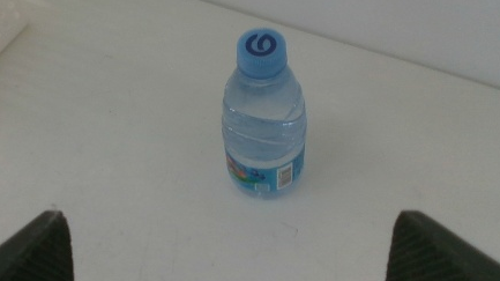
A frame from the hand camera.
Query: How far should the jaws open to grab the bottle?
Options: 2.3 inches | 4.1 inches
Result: 2.3 inches
